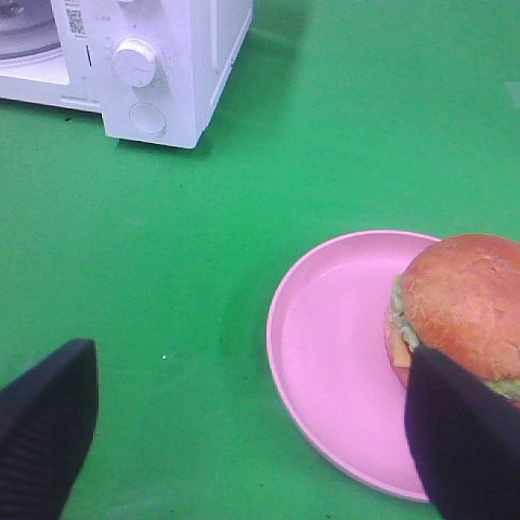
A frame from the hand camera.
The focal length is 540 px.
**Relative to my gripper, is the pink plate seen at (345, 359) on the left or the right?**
right

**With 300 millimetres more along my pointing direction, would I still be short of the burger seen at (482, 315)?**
nope

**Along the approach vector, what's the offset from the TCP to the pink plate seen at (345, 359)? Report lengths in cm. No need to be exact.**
23 centimetres

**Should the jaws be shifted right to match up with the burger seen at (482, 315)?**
yep

